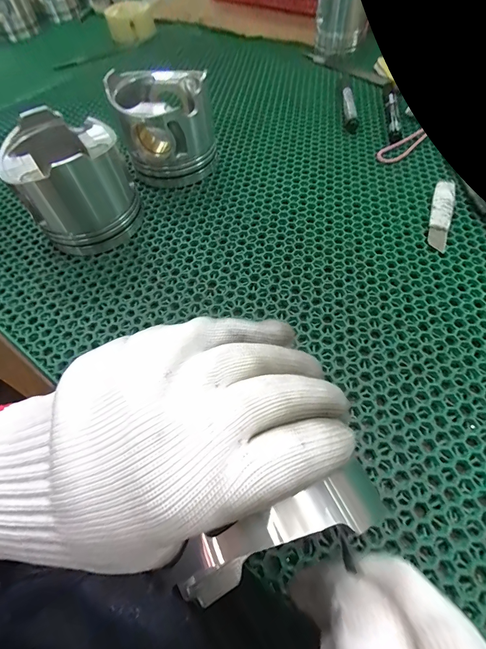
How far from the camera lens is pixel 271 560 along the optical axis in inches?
8.00

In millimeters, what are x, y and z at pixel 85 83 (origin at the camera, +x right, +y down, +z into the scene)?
(-292, -446, 595)

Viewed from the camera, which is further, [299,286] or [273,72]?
[273,72]

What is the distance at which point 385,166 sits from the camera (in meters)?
0.401

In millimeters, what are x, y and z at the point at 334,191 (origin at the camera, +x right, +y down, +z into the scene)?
(110, -159, 385)

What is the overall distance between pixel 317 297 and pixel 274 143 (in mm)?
264

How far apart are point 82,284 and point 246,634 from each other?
1.129 ft

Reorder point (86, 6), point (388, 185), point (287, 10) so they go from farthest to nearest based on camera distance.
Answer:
point (86, 6) → point (287, 10) → point (388, 185)

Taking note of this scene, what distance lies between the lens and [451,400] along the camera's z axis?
0.247 metres

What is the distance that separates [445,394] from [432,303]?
88 mm

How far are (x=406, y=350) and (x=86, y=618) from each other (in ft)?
1.068

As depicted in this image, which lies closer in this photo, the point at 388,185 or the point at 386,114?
the point at 388,185

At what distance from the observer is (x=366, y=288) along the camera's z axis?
0.308m

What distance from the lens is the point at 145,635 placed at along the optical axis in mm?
253

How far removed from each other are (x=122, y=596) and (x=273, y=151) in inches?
20.02

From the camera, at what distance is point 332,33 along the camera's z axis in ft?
1.816

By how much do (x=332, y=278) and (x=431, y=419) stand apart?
0.150 metres

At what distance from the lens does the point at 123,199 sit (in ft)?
1.111

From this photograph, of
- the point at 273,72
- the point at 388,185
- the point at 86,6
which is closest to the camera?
the point at 388,185

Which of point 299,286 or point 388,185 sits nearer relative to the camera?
point 299,286

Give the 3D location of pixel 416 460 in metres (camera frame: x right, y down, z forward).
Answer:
(0.123, 0.096, 0.227)

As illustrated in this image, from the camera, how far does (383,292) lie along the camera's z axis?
0.304 metres

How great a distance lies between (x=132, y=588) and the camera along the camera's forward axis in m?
0.276
